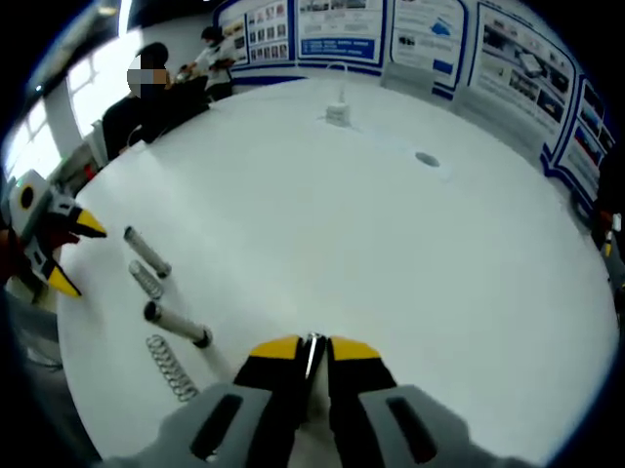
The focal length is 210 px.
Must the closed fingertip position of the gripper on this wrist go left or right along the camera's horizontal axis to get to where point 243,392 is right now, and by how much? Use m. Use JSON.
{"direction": "left", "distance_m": 0.030}

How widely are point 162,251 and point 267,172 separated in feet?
0.487

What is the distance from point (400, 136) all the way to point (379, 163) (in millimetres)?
125

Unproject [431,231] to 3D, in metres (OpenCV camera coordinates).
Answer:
(0.111, -0.009, 0.176)

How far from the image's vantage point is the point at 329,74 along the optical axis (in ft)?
5.957

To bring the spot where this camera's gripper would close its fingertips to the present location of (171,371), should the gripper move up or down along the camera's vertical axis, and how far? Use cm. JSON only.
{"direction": "down", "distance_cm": 3.1}

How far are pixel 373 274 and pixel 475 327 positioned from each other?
101mm

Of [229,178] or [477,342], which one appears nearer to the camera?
[477,342]

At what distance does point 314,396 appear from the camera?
9.6 cm

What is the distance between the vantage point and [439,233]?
17.5cm

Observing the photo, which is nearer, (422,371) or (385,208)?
(422,371)

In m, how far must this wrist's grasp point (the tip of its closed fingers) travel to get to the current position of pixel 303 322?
0.015

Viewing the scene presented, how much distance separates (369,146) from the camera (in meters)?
0.276

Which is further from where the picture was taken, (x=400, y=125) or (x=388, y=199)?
(x=400, y=125)

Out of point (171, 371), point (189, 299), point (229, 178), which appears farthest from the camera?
point (229, 178)

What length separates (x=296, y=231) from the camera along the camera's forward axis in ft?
0.574

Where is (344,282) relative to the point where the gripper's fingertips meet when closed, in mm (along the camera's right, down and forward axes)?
(16, -31, 21)

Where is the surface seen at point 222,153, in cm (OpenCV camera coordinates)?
(-14.3, -13.2, 26.9)

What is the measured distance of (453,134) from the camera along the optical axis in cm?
37.3

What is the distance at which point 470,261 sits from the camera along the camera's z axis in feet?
0.508

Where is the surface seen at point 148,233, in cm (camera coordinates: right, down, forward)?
(-18.9, -0.8, 17.5)

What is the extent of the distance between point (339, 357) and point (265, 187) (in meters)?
0.182

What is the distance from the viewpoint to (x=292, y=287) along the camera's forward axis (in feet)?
0.472

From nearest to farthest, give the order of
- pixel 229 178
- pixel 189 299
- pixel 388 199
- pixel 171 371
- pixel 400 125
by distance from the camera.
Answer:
pixel 171 371
pixel 189 299
pixel 388 199
pixel 229 178
pixel 400 125

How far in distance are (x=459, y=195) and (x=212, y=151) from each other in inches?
14.49

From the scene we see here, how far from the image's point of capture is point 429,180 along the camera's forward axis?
22.9 centimetres

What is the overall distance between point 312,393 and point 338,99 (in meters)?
0.596
